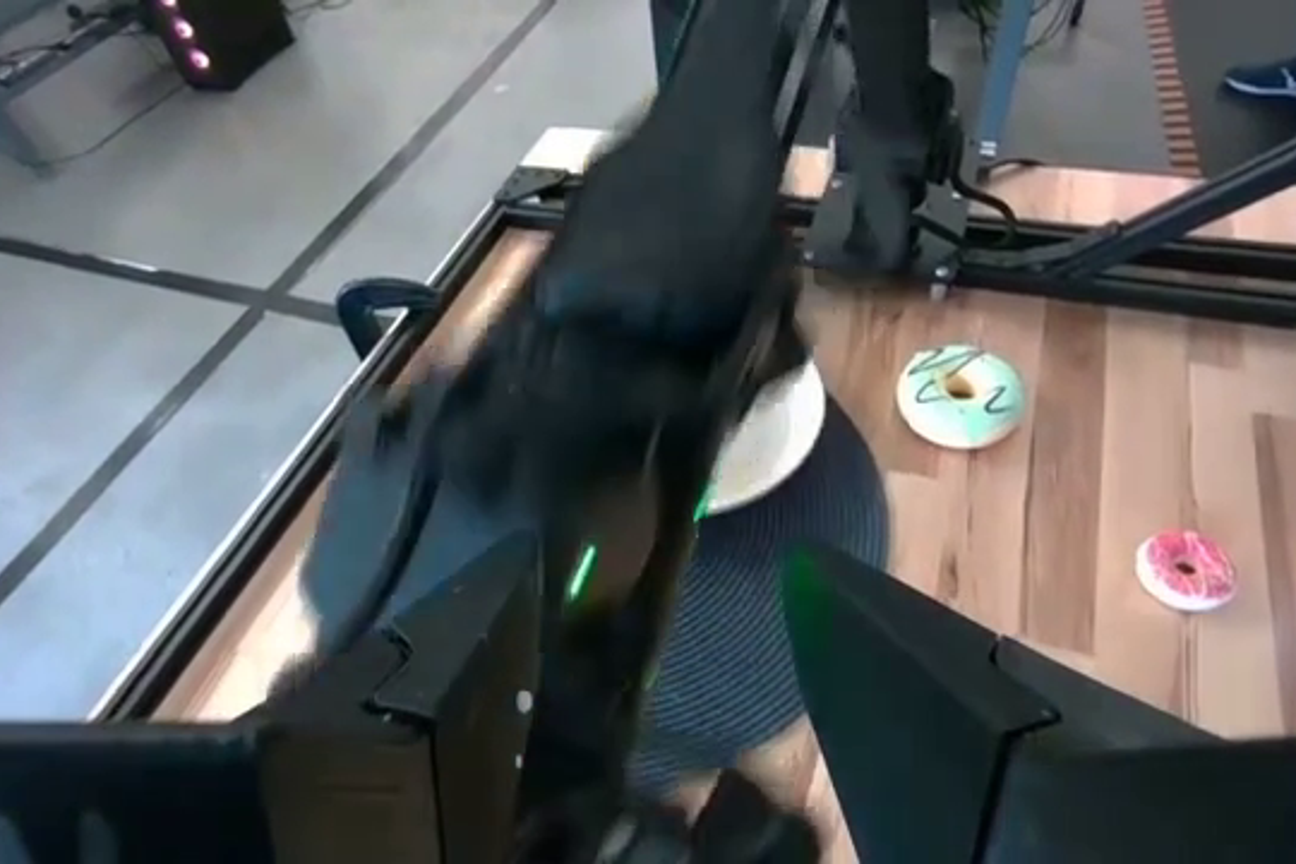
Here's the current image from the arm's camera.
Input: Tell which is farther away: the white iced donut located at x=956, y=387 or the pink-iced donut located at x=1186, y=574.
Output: white iced donut
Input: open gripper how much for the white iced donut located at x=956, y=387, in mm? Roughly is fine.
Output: 84
